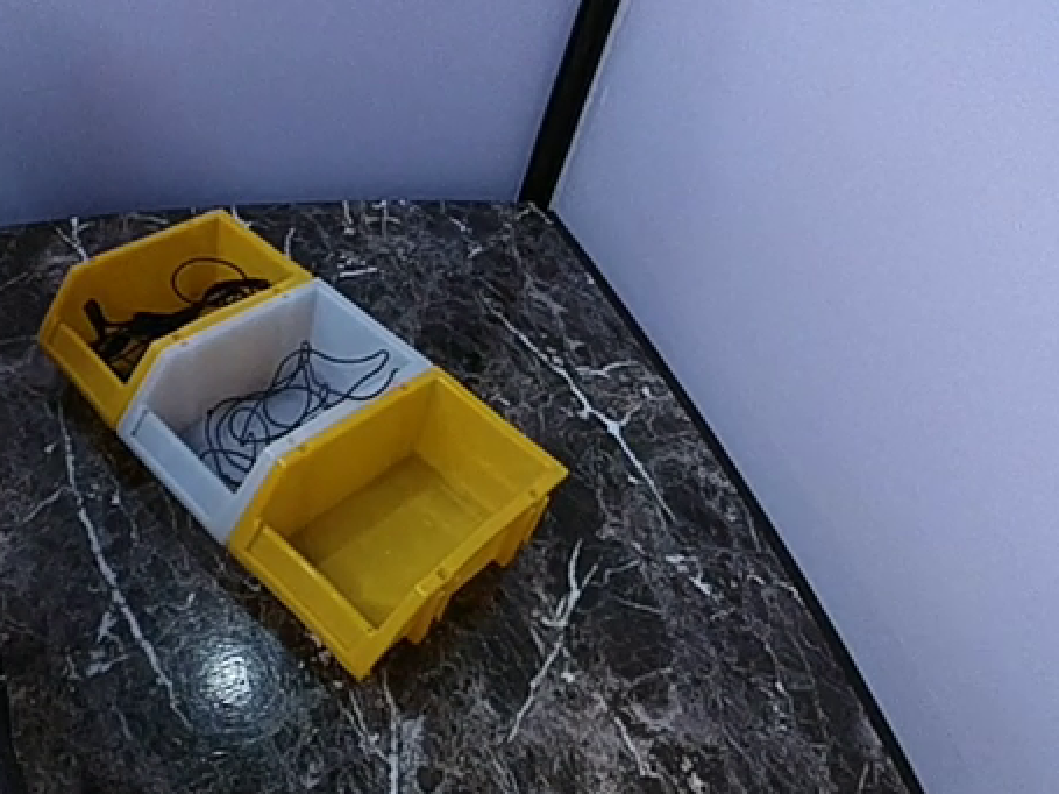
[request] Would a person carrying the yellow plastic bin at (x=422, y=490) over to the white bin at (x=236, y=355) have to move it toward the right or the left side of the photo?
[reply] left
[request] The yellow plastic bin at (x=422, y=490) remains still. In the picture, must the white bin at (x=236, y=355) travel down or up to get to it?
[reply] down
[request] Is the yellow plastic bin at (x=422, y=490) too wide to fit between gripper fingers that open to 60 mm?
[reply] yes
